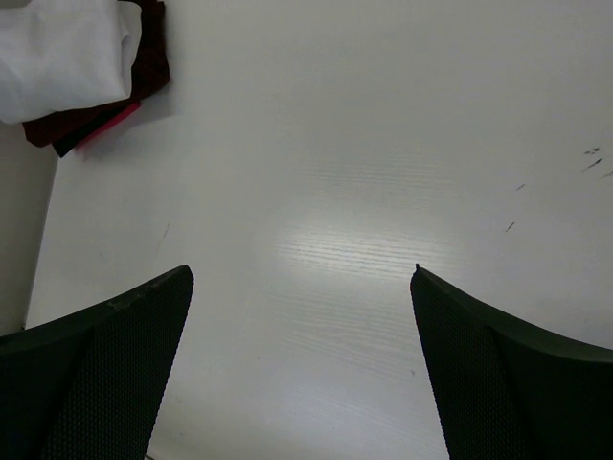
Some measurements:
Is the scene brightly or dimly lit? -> Rather dimly lit
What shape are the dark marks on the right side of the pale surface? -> Short, thin streaks
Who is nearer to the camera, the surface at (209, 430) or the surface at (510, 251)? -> The surface at (510, 251)
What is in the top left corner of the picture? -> A stack of folded cloth
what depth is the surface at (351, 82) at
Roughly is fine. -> 0.42 m
